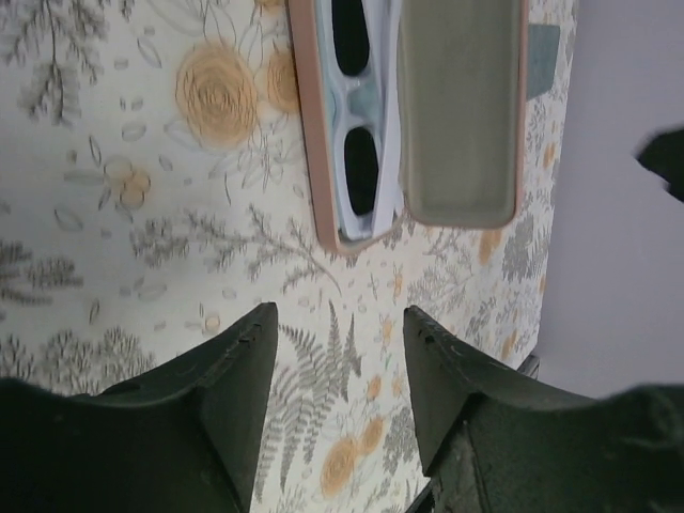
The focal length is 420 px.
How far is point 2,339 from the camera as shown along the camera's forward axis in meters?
0.120

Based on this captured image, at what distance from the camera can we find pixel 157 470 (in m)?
0.058

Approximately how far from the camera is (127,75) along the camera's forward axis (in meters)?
0.137

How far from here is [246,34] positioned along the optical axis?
0.563 ft

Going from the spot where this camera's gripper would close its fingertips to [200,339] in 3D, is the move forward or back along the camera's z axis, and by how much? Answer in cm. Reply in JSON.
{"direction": "forward", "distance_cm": 2.6}

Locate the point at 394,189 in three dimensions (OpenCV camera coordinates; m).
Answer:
(0.031, -0.043, 0.251)

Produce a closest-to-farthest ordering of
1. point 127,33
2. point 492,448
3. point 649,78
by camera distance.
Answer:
1. point 492,448
2. point 127,33
3. point 649,78

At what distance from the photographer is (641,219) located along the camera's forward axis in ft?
2.307

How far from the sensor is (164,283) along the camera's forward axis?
15.8 cm

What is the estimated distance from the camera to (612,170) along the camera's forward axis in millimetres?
716

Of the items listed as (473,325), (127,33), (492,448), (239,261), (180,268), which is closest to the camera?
(492,448)

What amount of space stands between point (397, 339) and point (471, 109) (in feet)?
0.574

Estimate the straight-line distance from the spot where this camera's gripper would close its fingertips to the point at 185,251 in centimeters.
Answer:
6.6

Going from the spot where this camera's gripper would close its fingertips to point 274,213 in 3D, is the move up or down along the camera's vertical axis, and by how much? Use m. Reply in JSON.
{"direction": "up", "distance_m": 0.042}

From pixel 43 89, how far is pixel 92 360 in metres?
0.086

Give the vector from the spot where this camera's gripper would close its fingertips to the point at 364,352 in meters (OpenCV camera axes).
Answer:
(0.017, 0.044, 0.137)

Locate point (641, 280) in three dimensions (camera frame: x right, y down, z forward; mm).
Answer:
(519, 35, 717)

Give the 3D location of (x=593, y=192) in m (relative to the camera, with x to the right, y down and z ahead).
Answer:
(0.445, -0.120, 0.735)

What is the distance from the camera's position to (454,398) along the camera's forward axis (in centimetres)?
8.0

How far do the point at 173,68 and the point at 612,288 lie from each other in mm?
815

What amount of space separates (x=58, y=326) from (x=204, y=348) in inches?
2.58

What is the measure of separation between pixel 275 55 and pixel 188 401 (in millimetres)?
166

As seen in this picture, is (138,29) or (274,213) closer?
(138,29)

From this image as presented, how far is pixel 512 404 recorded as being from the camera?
0.062 m

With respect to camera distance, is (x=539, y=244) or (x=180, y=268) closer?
(x=180, y=268)

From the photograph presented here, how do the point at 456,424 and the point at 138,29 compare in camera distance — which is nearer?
the point at 456,424

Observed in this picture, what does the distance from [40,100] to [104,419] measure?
11.6cm
